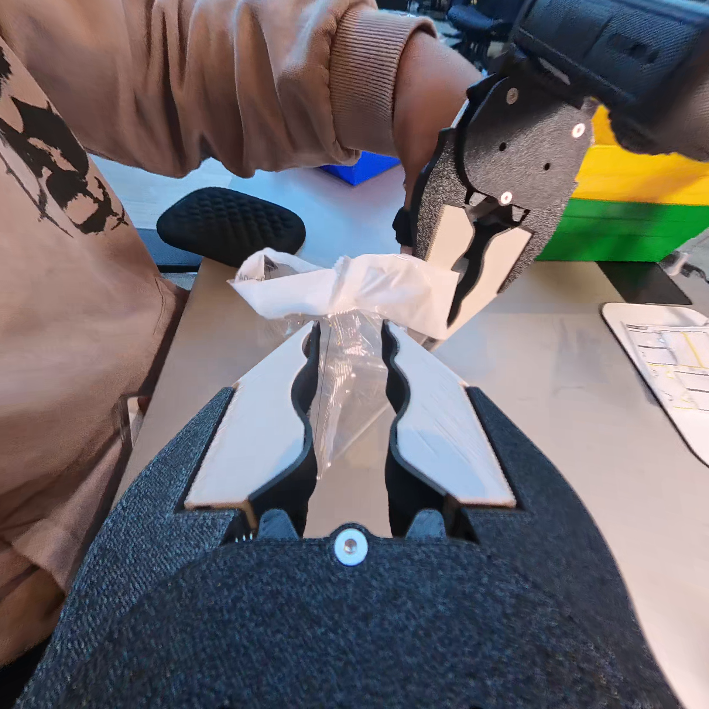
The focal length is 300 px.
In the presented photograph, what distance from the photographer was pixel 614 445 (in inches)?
11.55

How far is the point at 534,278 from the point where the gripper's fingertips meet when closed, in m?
0.392

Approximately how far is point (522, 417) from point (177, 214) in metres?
0.479

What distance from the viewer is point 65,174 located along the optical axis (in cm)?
23.9

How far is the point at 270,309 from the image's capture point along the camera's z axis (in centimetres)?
16.3

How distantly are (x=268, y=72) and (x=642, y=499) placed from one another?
0.473m

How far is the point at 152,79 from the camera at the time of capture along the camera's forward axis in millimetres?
254

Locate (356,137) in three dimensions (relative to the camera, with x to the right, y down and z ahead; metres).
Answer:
(0.002, -0.170, 0.233)

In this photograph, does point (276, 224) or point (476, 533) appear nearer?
point (476, 533)

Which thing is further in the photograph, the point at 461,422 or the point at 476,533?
the point at 461,422

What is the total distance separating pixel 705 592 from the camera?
23.0 centimetres

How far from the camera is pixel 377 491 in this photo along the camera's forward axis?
0.244m

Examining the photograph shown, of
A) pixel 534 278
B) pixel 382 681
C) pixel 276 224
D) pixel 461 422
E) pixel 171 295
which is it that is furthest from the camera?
pixel 534 278

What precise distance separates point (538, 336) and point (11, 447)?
0.475 metres

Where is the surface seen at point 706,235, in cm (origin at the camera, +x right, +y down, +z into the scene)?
(240.5, -81.2, 203.4)

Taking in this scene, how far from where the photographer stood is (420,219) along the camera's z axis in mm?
166

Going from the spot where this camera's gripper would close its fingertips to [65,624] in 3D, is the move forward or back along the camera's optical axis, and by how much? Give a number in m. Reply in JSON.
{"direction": "back", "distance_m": 0.106}

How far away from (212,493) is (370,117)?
25.3cm

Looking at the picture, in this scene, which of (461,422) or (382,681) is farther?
(461,422)

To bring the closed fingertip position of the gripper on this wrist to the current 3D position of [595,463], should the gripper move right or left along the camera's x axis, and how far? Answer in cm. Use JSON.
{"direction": "right", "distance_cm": 22.6}

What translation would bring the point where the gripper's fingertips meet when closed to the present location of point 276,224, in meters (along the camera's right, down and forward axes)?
(-0.104, -0.159, 0.245)

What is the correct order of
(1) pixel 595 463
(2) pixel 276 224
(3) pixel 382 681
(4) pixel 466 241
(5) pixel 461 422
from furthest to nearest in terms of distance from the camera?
1. (2) pixel 276 224
2. (1) pixel 595 463
3. (4) pixel 466 241
4. (5) pixel 461 422
5. (3) pixel 382 681

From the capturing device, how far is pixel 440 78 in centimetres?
18.2

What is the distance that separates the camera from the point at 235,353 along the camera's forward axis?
302 mm

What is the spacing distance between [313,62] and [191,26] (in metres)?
0.112

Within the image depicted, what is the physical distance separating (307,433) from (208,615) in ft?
0.132

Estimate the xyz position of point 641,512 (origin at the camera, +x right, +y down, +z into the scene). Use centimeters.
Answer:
(25.0, 13.8, 25.9)
